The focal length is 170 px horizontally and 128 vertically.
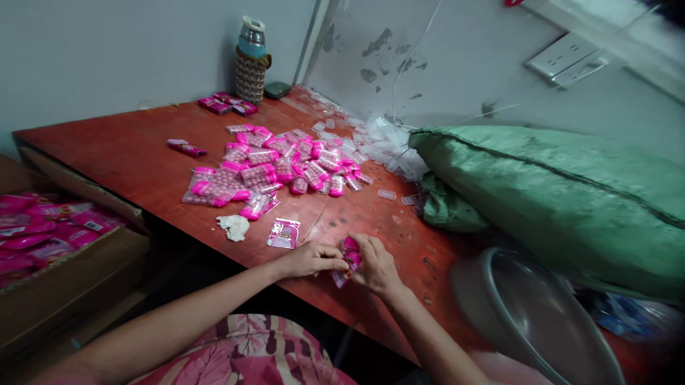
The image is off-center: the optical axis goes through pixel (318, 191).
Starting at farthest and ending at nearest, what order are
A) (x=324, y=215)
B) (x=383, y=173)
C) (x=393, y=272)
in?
(x=383, y=173) > (x=324, y=215) > (x=393, y=272)

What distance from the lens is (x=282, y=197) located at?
1.292 ft

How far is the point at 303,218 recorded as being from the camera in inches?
14.69

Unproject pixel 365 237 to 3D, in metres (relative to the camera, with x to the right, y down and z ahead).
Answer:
(0.081, 0.106, 0.287)

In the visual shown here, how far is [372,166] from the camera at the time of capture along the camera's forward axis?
24.14 inches

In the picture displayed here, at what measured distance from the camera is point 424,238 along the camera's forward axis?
0.48m

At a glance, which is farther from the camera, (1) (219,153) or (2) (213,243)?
(1) (219,153)

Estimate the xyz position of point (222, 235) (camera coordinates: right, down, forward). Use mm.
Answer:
(-173, 105, 299)

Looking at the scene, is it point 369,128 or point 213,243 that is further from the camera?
point 369,128

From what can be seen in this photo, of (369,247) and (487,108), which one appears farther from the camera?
(487,108)

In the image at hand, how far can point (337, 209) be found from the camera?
0.43m

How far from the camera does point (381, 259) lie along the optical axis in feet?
0.86

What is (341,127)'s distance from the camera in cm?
68.7

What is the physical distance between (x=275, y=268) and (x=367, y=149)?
580mm

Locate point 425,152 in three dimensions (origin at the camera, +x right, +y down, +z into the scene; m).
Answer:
(0.358, -0.174, 0.558)

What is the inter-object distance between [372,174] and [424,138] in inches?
8.70

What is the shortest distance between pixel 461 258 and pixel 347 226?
1.210 feet

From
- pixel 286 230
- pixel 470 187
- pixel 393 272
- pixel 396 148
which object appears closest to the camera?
pixel 393 272

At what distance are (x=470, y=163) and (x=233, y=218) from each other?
2.009ft

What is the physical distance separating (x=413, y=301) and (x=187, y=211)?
43.1cm

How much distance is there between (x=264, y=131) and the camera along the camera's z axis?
45.1cm

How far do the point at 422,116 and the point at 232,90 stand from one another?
0.75 metres

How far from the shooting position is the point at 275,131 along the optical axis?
53.0 cm
